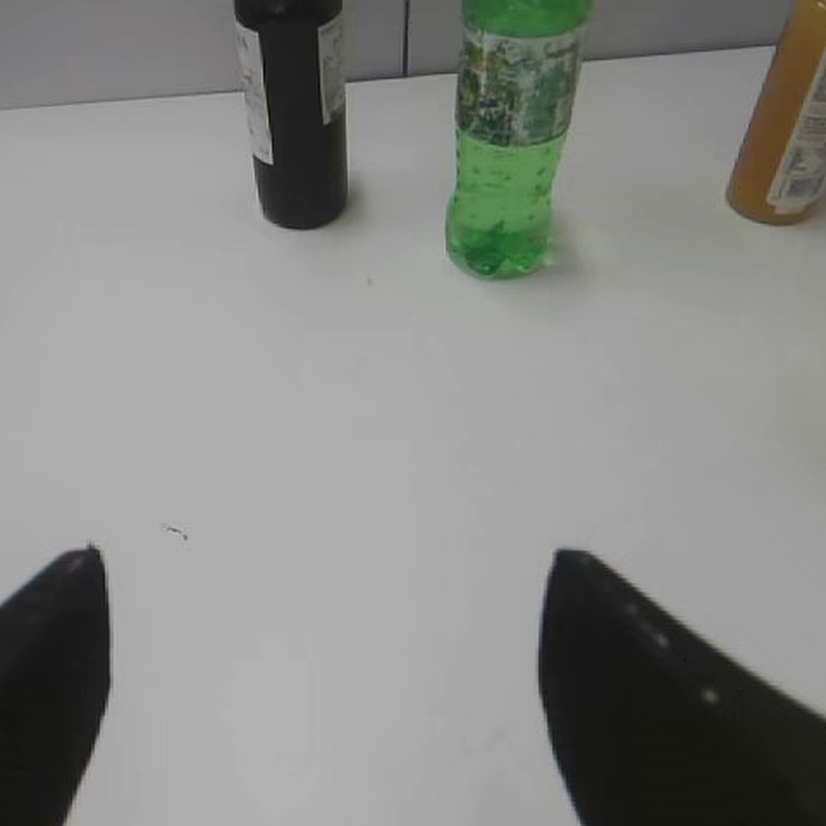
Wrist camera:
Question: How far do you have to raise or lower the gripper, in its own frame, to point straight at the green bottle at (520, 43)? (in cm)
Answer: The gripper's vertical error to the green bottle at (520, 43), expressed in its own frame, is 8.4 cm up.

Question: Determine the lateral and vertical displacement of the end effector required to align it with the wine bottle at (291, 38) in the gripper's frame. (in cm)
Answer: Aligning the claw with the wine bottle at (291, 38) in the end effector's frame takes 1.2 cm left and 8.8 cm up.

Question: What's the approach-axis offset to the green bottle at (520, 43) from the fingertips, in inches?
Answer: Something like 12.2 in.

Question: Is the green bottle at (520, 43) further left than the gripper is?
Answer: no

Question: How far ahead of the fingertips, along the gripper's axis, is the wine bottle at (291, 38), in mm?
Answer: Approx. 369 mm.

